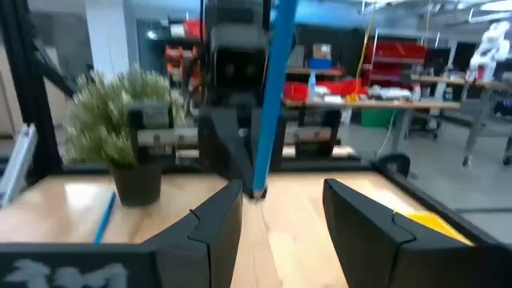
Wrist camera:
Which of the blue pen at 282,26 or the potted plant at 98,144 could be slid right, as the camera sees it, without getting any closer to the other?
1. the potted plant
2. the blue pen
2. the blue pen
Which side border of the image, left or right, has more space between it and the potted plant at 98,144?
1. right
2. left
1. right
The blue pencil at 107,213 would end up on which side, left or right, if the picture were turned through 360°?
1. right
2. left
2. left
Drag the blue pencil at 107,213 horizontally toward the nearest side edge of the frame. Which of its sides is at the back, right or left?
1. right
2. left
1. right
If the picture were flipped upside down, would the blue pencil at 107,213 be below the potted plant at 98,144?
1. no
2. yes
1. no
